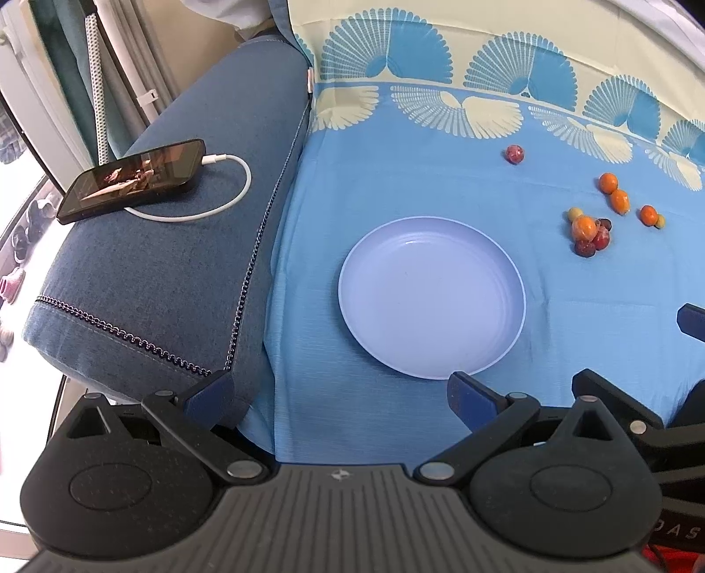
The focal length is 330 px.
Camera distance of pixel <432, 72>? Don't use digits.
fifty-two centimetres
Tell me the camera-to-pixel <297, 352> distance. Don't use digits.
thirty-two centimetres
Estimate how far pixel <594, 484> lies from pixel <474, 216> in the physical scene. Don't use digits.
forty centimetres
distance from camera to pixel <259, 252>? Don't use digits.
thirty-five centimetres
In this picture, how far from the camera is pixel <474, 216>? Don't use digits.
forty centimetres
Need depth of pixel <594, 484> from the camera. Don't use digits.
four centimetres
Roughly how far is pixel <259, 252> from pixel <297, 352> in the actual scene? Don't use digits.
twelve centimetres
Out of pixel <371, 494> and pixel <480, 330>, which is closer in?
pixel <371, 494>
